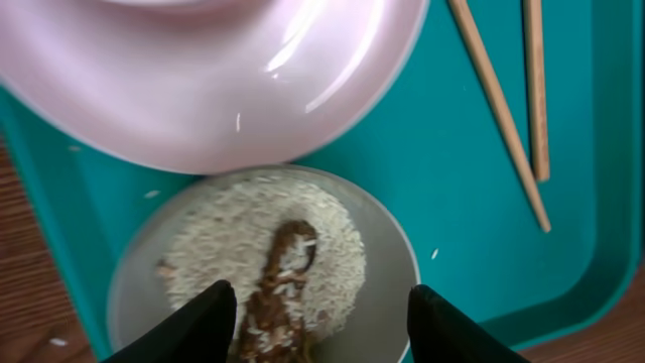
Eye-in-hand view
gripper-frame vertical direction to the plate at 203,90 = up
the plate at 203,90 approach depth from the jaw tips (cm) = 7.7
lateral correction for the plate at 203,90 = left
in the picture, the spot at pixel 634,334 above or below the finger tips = below
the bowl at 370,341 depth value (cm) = 15.6
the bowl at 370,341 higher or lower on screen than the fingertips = lower
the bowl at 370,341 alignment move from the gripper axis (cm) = 2.3 right / 6.4 down
